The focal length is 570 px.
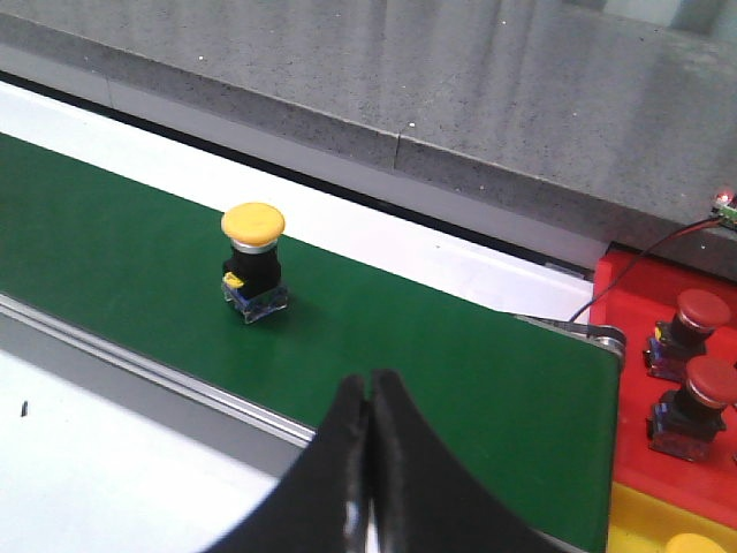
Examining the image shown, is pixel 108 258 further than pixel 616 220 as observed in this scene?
No

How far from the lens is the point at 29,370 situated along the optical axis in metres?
0.411

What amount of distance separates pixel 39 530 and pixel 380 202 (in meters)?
0.411

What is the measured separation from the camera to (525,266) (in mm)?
565

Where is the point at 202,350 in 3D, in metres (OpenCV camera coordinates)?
(-0.101, 0.054, 0.353)

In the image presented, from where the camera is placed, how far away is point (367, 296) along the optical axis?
1.329 ft

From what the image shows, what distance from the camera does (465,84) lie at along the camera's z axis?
0.651 m

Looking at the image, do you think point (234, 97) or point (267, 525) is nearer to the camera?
point (267, 525)

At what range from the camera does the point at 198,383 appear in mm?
339

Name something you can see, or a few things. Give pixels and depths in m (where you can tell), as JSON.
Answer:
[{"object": "red tray", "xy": [633, 346]}, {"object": "yellow button", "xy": [253, 262], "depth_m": 0.350}]

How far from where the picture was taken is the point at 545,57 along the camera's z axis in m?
0.752

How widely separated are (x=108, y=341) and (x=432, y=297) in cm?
21.7

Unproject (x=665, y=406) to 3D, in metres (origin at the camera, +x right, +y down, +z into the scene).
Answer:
(0.213, 0.101, 0.406)

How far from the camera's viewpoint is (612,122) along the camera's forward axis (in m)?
0.622

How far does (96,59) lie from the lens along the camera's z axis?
2.053ft

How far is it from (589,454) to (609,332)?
0.106 m

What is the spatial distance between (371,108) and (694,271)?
0.337 metres

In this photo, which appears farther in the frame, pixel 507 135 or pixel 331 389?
pixel 507 135
